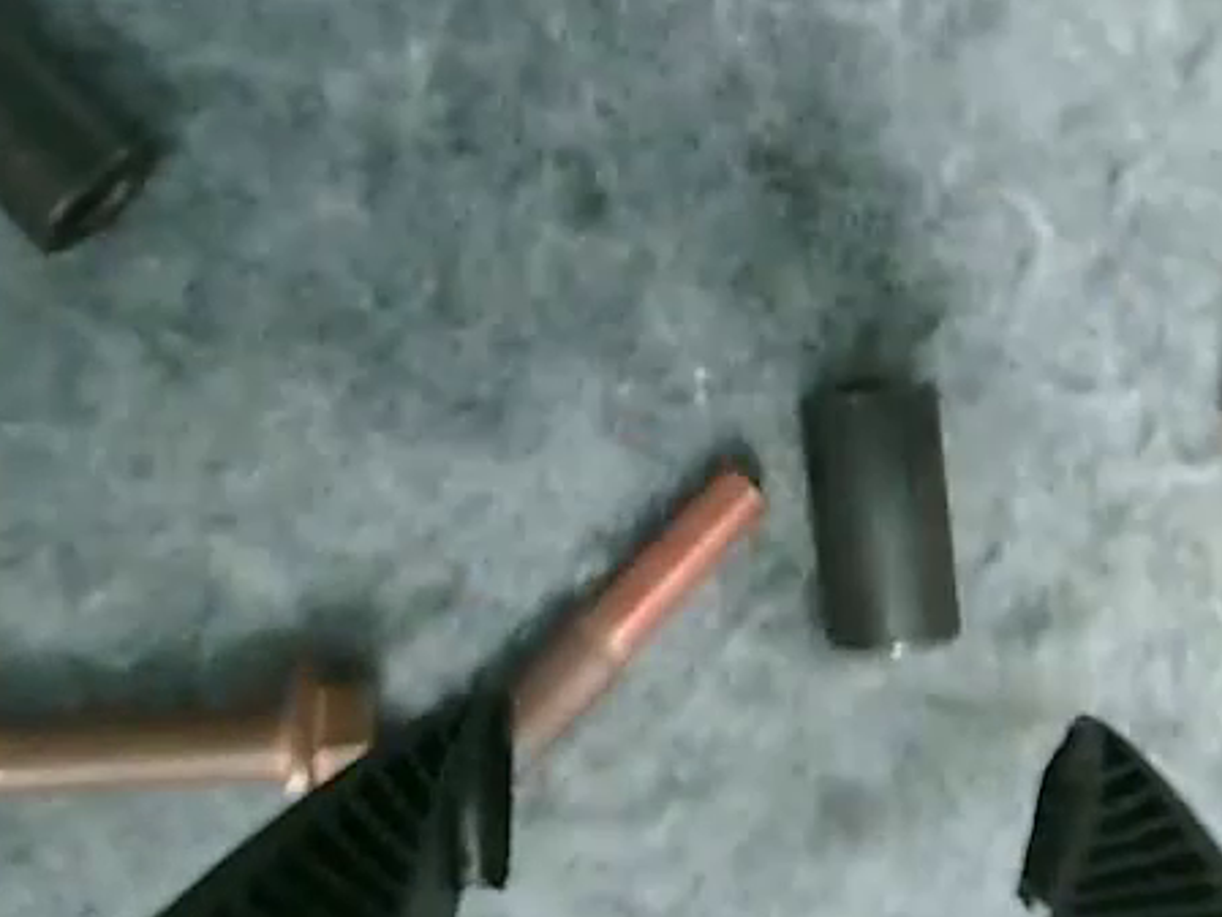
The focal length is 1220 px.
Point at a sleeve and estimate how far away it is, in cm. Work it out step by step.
Location: (880, 512)
Opposite edges: (865, 378), (892, 651)
Apparent span = √((892 − 865)² + (651 − 378)²) = 274 px
Real span ≈ 3.6 cm
Depth = focal length × real span ÷ apparent span = 1220 × 3.6 ÷ 274 = 16.0 cm
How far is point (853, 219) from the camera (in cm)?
16.8
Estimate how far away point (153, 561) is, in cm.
15.6
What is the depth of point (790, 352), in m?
0.168
